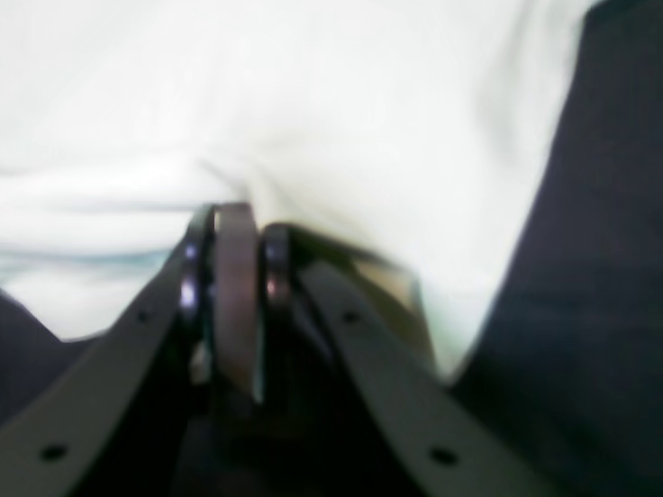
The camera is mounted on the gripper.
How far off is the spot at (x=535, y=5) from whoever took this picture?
16.4 centimetres

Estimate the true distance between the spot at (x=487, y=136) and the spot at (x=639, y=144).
4.6 centimetres

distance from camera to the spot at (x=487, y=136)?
15.8 centimetres

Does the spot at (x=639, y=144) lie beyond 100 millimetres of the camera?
yes

